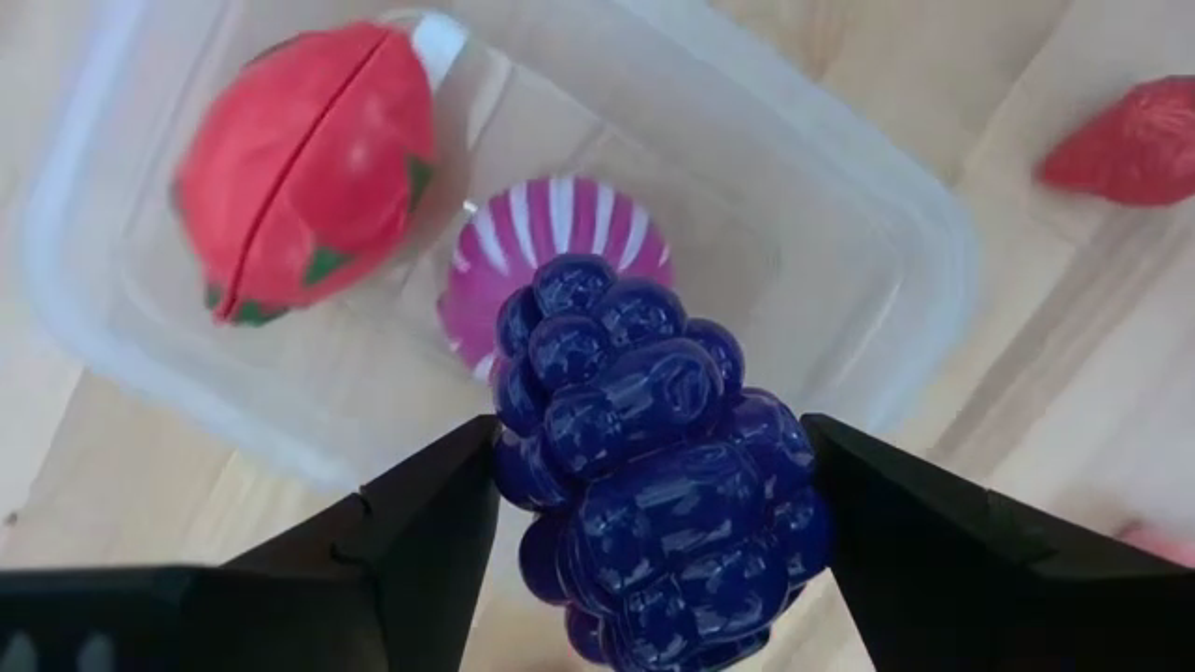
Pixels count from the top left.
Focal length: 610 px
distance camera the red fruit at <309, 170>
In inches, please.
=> Roughly 5 in.
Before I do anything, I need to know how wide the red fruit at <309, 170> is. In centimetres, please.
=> Roughly 6 cm.
